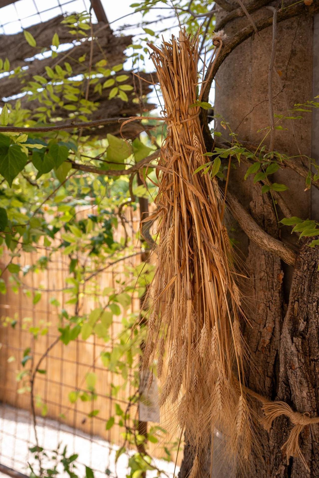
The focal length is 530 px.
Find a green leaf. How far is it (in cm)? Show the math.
Location: (117, 151)
Opposite edges: (116, 136), (118, 168)
Size in the image = sqrt((118 - 116)**2 + (168 - 136)**2) = 32 px
Physical size ~ 7.5 cm
Distance from the camera = focal length * physical size / size in the image = 530 * 7.5 / 32 = 124.2 cm
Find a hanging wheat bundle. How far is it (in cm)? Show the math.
Location: (194, 274)
Opposite edges: (174, 40), (197, 472)
Size in the image = sqrt((197 - 174)**2 + (472 - 40)**2) = 433 px
Physical size ~ 76.1 cm
Distance from the camera = focal length * physical size / size in the image = 530 * 76.1 / 433 = 93.1 cm
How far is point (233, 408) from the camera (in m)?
0.931
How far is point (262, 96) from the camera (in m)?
1.022
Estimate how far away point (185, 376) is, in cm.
91.8
